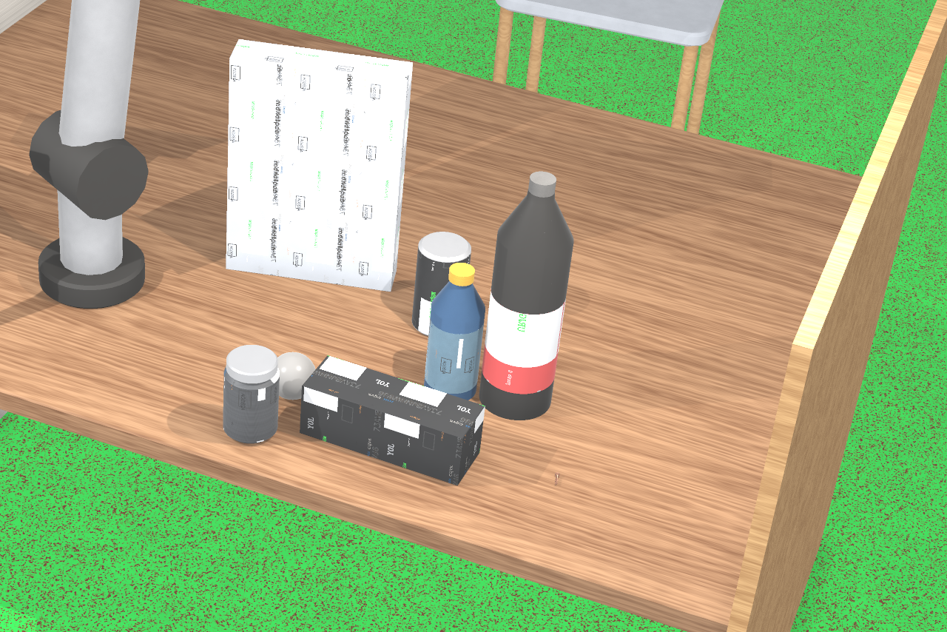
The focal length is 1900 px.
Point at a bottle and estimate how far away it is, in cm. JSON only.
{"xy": [527, 305], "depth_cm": 217.6}
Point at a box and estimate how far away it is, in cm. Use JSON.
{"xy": [316, 163], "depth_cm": 237.2}
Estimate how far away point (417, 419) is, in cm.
214.1
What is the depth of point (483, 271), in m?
2.527
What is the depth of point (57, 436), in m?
3.281
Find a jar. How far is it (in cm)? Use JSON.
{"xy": [251, 394], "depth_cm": 214.2}
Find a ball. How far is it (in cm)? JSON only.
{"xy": [294, 374], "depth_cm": 222.9}
